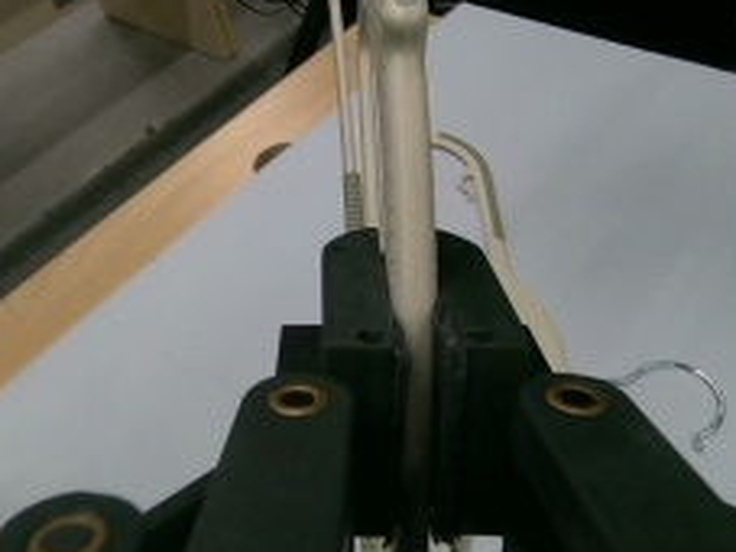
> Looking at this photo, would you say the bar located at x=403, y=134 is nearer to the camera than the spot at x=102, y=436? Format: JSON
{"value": true}
